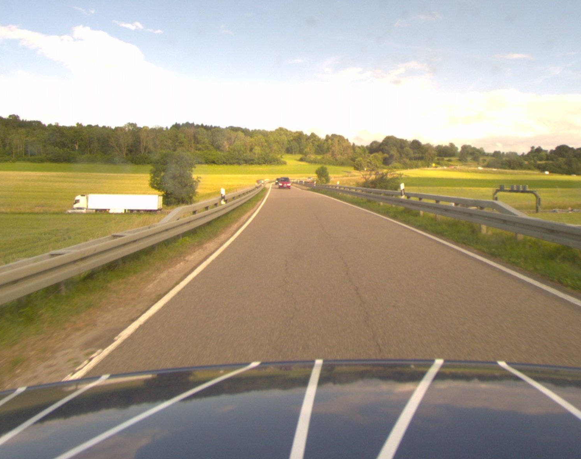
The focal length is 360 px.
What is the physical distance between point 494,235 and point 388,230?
4.26 m

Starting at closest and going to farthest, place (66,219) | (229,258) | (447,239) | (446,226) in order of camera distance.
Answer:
1. (229,258)
2. (447,239)
3. (446,226)
4. (66,219)

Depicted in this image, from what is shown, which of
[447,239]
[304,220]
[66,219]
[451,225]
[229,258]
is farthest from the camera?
[66,219]

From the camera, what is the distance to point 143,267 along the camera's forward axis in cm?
698

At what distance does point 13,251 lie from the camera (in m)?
33.2

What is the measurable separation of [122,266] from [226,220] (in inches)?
314

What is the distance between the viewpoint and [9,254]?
32433 mm

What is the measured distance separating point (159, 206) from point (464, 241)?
7344cm

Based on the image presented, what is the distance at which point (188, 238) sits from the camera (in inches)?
389

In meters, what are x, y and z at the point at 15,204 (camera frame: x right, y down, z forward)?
(-57.55, -5.69, 80.31)

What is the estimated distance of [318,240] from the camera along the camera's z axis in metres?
9.68

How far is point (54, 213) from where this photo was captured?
65770mm

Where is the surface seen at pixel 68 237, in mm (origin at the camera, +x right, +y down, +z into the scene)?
(-24020, 589, 41538)

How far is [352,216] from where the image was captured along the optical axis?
48.6 feet

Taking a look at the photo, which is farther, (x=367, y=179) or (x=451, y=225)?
(x=367, y=179)

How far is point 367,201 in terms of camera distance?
61.6 feet

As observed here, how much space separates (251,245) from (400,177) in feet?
139

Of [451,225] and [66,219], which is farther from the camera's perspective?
[66,219]

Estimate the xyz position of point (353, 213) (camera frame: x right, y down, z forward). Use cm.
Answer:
(304, -79, 1649)

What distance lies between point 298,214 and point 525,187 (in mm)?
78110

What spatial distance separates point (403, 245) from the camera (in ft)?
28.1

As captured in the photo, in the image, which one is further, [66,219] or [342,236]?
[66,219]

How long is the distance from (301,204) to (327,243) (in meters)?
13.1
